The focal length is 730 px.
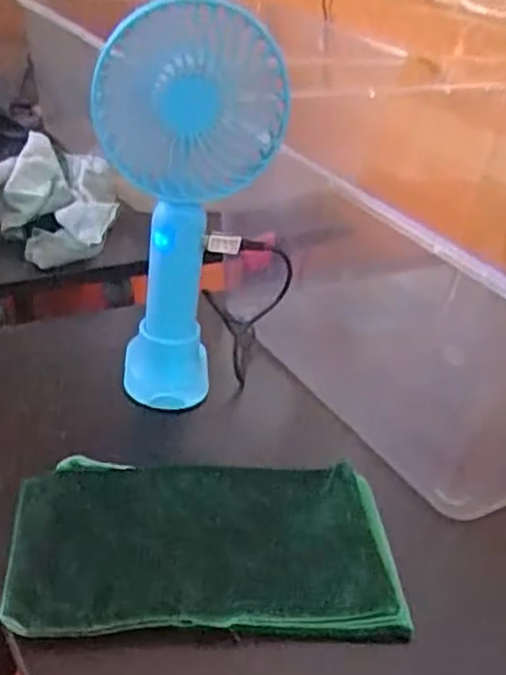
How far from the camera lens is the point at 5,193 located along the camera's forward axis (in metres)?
0.62

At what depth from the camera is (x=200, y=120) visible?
40.9 cm

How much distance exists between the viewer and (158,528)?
13.99 inches

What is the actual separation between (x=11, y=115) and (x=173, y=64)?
1.818 ft

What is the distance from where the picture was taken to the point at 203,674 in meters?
0.32

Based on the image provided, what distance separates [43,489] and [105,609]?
0.08m

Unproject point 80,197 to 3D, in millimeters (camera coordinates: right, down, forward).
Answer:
(-147, -118, 623)

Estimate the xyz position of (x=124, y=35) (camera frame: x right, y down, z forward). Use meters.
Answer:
(-0.065, -0.151, 0.376)

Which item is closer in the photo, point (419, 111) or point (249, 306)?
point (249, 306)

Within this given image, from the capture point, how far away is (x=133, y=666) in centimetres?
31.3

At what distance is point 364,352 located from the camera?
0.57 m

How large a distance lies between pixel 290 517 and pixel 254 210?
1.289 ft

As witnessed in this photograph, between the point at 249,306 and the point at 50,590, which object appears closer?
the point at 50,590

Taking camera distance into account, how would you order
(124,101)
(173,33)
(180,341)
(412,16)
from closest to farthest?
(173,33)
(124,101)
(180,341)
(412,16)

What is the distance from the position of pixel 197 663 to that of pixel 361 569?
0.09 metres

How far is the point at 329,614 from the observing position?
1.053 feet

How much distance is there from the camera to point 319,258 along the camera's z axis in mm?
679

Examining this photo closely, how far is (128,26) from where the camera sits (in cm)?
36.8

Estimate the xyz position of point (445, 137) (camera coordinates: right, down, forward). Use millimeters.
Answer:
(166, -172, 664)

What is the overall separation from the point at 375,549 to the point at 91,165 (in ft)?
1.53

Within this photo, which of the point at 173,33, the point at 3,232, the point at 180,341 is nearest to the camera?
the point at 173,33

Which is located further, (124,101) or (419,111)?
(419,111)

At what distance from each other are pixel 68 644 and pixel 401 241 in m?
0.47
